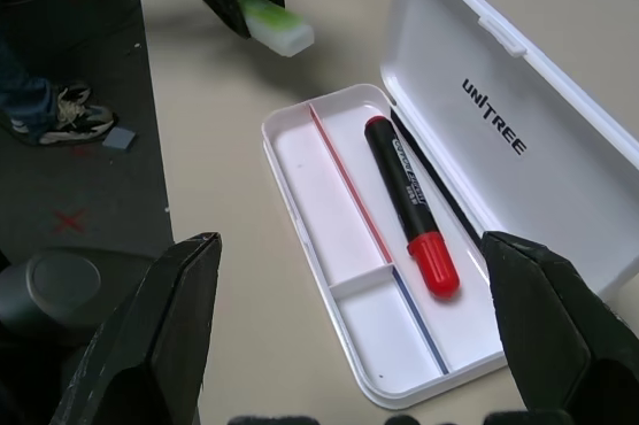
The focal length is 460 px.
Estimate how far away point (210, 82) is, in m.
0.343
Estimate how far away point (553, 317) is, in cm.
8.6
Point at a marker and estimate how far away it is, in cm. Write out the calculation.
Location: (428, 248)
Edge pixels: (397, 213), (426, 201)
Size in pixels = √((426 - 397)² + (213 - 201)²) = 31 px
Real size ≈ 1.6 cm
Distance = focal length × real size / size in pixels = 460 × 1.6 / 31 = 23.7 cm
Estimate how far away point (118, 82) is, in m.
1.591
